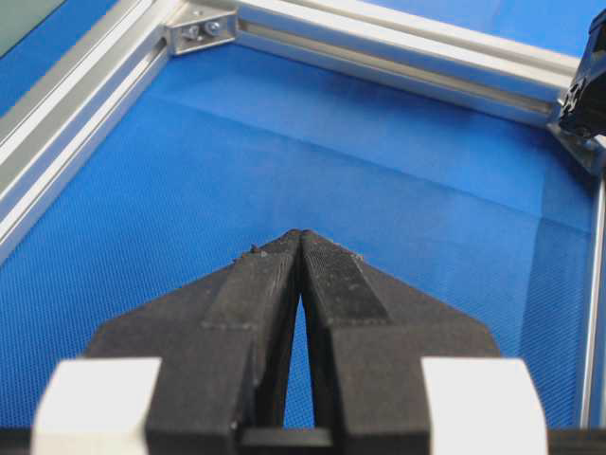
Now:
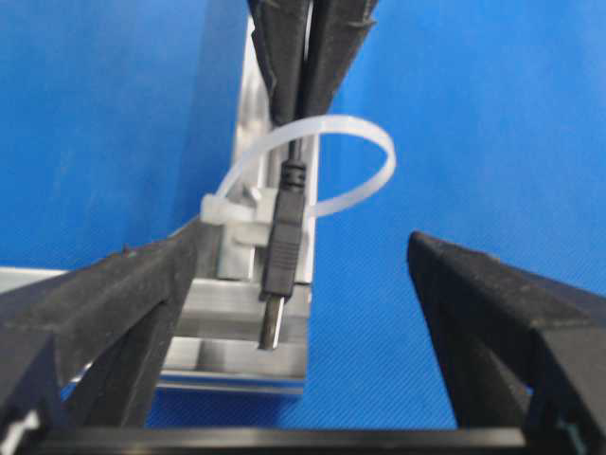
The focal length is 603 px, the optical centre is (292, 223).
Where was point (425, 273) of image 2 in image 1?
on the gripper
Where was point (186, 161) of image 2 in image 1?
out of view
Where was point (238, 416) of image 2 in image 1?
out of view
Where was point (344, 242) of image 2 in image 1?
out of view
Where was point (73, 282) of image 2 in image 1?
on the gripper
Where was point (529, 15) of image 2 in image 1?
out of view
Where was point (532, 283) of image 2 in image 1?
on the gripper
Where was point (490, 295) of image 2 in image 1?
on the gripper
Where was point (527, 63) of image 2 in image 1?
out of view
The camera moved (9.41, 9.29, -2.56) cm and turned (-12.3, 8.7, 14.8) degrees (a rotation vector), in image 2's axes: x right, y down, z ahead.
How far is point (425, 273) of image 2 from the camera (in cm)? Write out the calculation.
Match in image 1: it moves with the camera, so can't triangulate
Depth ≈ 13.8 cm
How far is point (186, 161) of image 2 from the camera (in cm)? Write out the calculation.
Match in image 1: out of view, so can't triangulate
Depth ≈ 23.3 cm
